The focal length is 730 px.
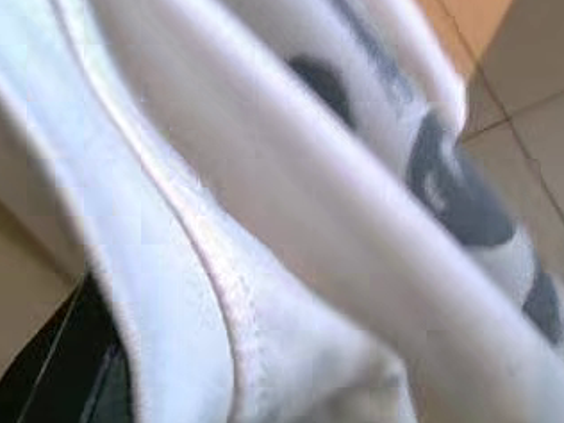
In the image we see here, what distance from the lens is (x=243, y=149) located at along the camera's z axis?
0.102m

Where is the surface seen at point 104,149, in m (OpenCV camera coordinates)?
(-0.018, -0.006, 0.075)

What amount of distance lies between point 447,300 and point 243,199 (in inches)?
1.31

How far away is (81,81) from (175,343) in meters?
0.029

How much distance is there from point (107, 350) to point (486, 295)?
6.0 cm

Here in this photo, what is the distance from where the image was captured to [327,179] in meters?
0.097

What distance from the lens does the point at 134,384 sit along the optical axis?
7.6 centimetres

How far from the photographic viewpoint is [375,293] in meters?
0.105

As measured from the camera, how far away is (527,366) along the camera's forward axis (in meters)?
0.114

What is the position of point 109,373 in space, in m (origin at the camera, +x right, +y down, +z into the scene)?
(-0.016, 0.015, 0.074)

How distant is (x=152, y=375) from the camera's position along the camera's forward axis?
3.04 inches

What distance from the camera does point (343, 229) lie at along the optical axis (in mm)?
100

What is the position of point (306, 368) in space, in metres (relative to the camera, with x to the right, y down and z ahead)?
(0.004, 0.022, 0.104)

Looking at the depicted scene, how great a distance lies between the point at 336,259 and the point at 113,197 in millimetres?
38

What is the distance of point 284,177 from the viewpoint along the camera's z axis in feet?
0.327

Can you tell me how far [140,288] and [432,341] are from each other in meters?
0.052

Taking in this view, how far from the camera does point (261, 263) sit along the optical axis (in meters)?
0.099

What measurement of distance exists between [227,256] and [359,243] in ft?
0.071
